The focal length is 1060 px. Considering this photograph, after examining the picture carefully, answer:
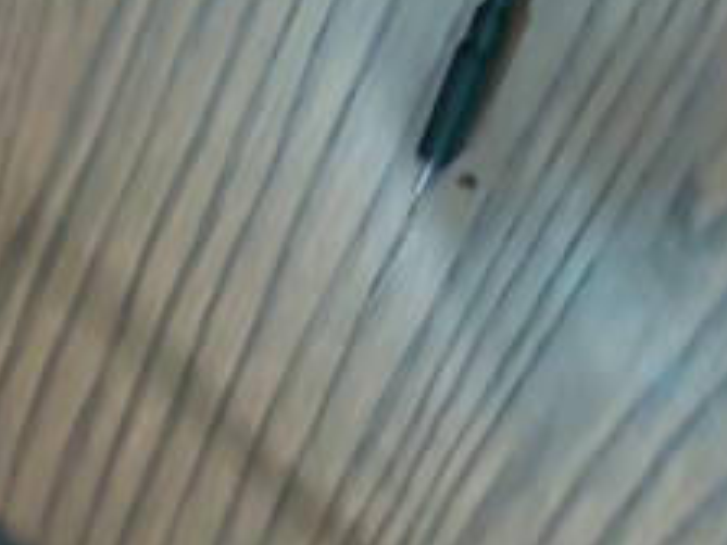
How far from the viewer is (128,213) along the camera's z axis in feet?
0.735

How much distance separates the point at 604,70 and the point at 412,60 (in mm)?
35

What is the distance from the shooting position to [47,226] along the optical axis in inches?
9.13

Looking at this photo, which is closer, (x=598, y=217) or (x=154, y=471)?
(x=598, y=217)

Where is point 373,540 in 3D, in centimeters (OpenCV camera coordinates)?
(0.2, 5.6, 22.9)

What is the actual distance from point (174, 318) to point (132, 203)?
0.085ft

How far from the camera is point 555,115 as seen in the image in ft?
0.617

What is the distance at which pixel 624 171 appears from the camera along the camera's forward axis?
0.187m

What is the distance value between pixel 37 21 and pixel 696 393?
5.90 inches

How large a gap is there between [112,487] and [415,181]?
10.6cm

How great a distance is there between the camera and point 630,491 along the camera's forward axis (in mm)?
206

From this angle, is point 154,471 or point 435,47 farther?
point 154,471

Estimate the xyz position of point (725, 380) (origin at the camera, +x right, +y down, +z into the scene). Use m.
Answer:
(0.067, 0.020, 0.193)

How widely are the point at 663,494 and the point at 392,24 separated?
10.3 centimetres

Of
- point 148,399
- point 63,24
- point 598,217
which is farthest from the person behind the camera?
point 148,399

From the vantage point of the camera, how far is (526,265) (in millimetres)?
199

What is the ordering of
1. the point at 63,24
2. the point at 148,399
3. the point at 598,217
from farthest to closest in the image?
the point at 148,399
the point at 63,24
the point at 598,217

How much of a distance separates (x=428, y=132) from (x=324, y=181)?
0.024m

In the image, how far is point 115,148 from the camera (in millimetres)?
220

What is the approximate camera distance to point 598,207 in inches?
7.50

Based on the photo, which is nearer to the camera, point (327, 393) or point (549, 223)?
point (549, 223)

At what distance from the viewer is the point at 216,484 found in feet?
0.782

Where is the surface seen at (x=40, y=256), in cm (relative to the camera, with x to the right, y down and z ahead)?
(-7.0, -0.4, 23.5)
